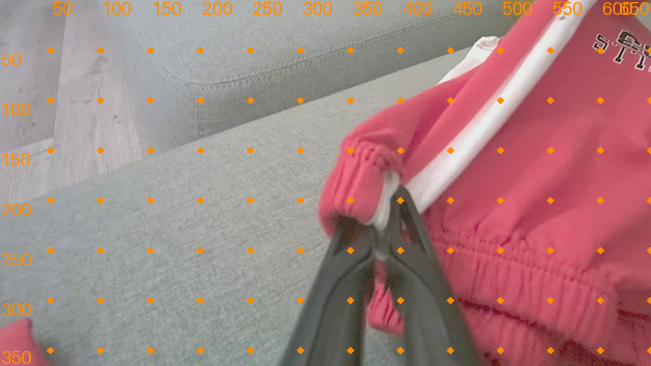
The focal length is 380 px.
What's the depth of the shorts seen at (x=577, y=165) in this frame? 134mm
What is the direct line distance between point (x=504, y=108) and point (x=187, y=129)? 379mm
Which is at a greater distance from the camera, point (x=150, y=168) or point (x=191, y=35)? Point (x=191, y=35)
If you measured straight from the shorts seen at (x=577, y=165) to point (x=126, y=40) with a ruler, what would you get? 644mm
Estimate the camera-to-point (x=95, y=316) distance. 169mm
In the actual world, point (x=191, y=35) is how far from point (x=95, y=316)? 387mm
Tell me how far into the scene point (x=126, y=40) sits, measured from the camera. 596mm
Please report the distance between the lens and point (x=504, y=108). 134mm
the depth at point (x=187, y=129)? 441mm
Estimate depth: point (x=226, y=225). 199mm
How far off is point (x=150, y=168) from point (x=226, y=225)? 88mm
